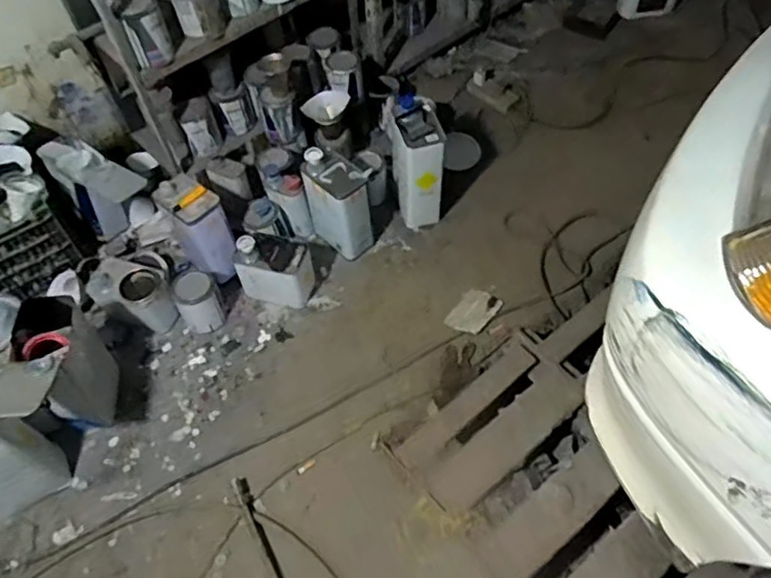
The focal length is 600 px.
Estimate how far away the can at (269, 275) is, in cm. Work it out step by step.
Opposite edges: (235, 269), (314, 269)
Physical span ~ 20.9 cm
Apparent span = 314 - 235 = 79 px
Depth = focal length * physical span / apparent span = 600 * 20.9 / 79 = 158.7 cm
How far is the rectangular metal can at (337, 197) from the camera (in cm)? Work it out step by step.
Opposite edges: (337, 153), (346, 259)
Physical span ~ 28.6 cm
Apparent span = sqrt((346 - 337)**2 + (259 - 153)**2) = 106 px
Depth = focal length * physical span / apparent span = 600 * 28.6 / 106 = 161.9 cm
